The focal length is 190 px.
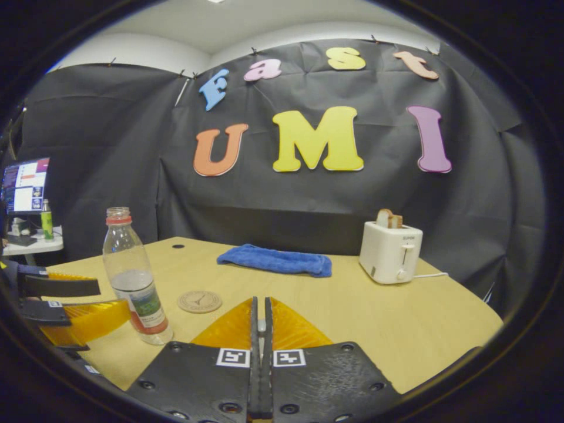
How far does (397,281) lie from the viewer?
390 mm

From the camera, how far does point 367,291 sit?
1.274 feet

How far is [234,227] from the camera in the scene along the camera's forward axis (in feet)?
2.664

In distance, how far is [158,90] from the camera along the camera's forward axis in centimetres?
88.9

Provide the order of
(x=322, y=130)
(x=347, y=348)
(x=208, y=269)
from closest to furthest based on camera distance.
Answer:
(x=347, y=348) → (x=208, y=269) → (x=322, y=130)

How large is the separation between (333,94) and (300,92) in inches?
6.32

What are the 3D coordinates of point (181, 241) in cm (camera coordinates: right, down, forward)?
(-48.7, 16.7, 81.3)

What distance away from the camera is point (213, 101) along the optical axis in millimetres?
936

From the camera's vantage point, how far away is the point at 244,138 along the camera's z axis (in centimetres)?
83.1

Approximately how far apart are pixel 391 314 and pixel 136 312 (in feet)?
1.407

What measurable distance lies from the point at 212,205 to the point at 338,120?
0.707 metres

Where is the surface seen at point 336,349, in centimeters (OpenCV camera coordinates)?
(2.9, 7.4, 6.4)

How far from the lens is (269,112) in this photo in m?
0.786

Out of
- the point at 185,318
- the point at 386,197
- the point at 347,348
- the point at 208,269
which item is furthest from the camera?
the point at 386,197

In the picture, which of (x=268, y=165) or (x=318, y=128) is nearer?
(x=318, y=128)

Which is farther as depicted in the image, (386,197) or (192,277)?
(386,197)

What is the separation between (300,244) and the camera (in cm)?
72.5

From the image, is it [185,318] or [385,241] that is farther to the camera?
[385,241]

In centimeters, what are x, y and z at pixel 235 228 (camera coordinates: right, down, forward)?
(-20.6, 8.7, 81.1)

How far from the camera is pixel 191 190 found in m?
0.901

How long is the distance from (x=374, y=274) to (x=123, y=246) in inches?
21.14

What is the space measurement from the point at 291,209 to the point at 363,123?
492 millimetres

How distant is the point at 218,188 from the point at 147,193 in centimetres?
53.3
